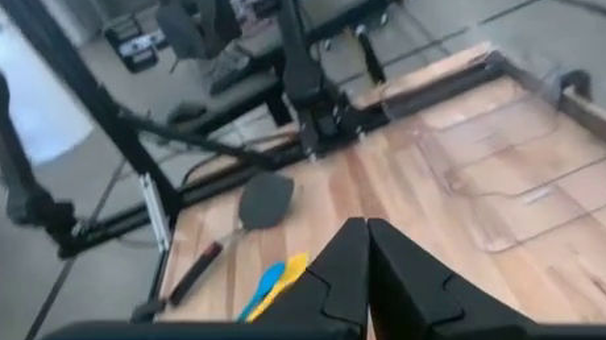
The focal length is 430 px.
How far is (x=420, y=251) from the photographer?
8.1 centimetres

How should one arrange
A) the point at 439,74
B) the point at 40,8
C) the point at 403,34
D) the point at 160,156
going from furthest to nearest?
the point at 403,34 → the point at 160,156 → the point at 439,74 → the point at 40,8

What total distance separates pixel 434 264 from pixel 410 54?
11.057 ft

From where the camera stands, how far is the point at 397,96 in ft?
2.941

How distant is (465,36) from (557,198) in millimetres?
2902

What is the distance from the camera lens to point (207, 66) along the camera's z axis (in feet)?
4.580

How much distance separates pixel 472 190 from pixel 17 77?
4432 mm

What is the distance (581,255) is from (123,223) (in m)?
0.860

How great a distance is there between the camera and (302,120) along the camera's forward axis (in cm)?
93.3

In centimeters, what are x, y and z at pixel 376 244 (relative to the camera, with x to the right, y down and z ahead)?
(1.5, 1.5, 8.9)

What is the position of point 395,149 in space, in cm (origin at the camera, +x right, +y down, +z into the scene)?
(17.1, -3.8, 77.8)

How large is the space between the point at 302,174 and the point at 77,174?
3.603 metres

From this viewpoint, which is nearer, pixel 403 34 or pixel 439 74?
pixel 439 74

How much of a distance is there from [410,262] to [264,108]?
3.814ft

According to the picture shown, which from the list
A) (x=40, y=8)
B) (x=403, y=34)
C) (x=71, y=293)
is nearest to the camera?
(x=40, y=8)

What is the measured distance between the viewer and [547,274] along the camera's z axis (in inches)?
18.29

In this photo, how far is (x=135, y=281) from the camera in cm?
228.0

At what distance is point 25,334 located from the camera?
7.524ft

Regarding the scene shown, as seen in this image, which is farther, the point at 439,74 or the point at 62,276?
the point at 62,276

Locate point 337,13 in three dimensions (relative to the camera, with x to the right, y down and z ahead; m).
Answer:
(0.095, -0.422, 1.144)

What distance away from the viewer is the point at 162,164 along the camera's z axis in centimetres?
102.2

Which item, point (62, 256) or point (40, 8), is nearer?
point (40, 8)

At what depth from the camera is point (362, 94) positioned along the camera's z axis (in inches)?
39.40
